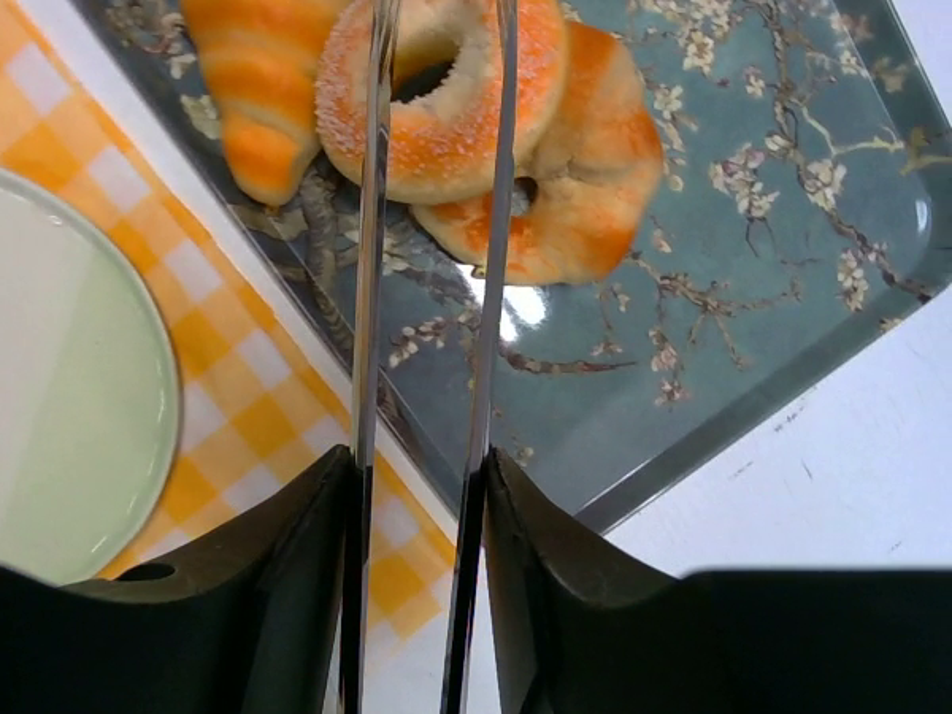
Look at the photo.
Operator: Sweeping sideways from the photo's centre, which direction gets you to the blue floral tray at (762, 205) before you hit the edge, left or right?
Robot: Right.
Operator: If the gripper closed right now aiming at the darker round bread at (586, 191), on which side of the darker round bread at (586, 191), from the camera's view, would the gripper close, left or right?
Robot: Left.
